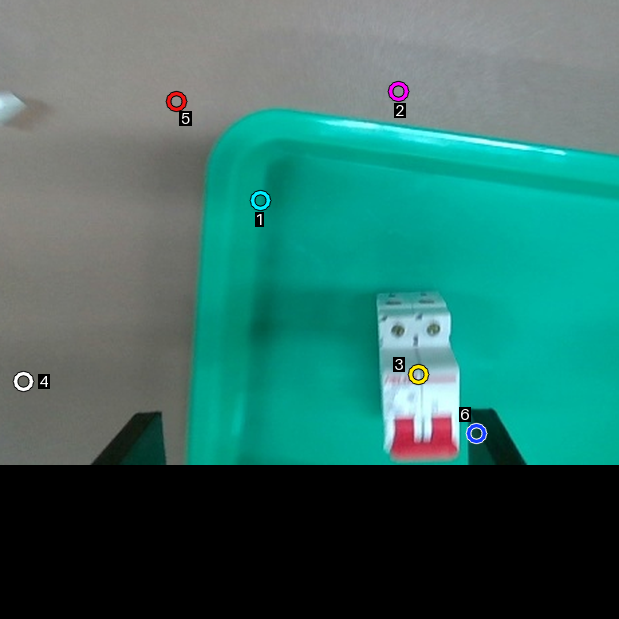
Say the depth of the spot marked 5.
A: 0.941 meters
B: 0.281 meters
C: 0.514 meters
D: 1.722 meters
B
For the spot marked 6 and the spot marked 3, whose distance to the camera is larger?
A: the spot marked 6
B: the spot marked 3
B
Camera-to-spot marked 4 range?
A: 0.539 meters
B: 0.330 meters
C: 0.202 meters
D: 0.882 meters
B
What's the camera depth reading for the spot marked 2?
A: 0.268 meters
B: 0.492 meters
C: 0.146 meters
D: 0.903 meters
A
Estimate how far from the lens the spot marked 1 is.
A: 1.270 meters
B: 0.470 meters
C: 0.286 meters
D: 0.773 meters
C
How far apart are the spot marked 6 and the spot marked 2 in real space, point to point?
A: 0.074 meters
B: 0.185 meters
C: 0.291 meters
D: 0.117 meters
B
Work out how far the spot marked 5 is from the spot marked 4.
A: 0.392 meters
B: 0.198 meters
B
